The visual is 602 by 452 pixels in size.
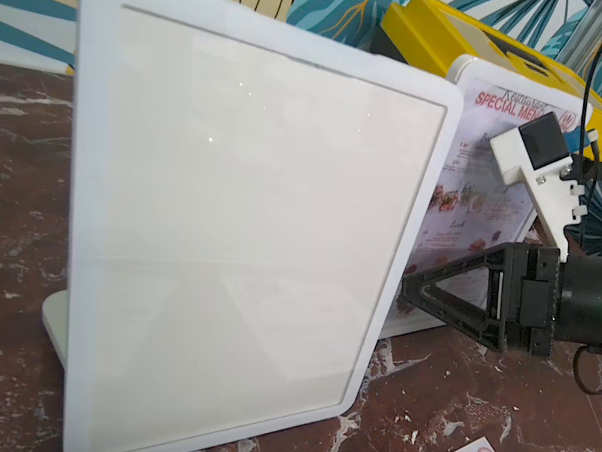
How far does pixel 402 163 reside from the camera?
0.813ft

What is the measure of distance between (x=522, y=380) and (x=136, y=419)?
34.3cm

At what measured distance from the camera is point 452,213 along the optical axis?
35.1cm

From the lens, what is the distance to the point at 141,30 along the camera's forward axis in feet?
0.611

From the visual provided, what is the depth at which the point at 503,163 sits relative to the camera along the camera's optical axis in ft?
0.969

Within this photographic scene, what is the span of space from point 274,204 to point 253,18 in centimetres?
7.4

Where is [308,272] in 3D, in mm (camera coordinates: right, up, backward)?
(6, -24, -258)

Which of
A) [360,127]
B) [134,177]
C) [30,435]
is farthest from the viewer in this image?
[30,435]

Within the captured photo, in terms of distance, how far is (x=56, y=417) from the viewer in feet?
0.925

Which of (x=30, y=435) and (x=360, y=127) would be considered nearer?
(x=360, y=127)

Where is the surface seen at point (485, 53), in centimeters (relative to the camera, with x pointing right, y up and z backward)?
(19.6, 17.1, -48.1)

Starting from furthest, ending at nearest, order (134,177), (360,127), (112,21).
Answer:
1. (360,127)
2. (134,177)
3. (112,21)

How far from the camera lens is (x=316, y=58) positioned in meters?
0.207

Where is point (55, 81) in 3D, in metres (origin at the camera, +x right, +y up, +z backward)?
(-0.204, 0.114, -0.490)

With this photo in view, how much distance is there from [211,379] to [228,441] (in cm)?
5.5

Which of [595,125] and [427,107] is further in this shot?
[595,125]

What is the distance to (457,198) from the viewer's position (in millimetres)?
343

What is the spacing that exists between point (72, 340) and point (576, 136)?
370 mm

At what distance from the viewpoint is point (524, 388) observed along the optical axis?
1.351 ft

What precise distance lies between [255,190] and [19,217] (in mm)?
218

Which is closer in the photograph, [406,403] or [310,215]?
[310,215]

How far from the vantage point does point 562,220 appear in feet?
0.922

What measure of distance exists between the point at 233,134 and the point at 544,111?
9.88 inches
